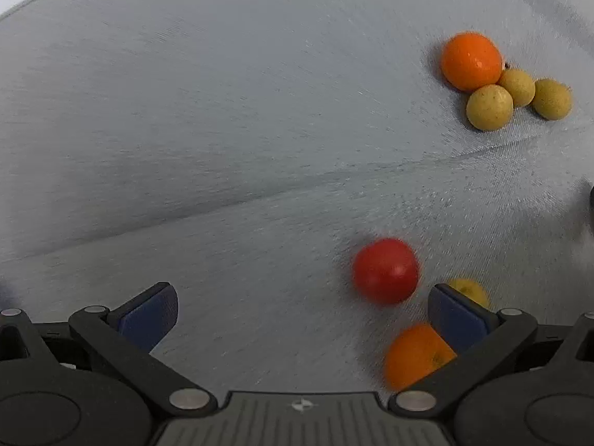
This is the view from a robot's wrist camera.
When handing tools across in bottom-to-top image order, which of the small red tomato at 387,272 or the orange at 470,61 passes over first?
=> the small red tomato
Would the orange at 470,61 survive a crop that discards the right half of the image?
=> no
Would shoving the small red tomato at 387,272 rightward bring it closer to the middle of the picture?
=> no
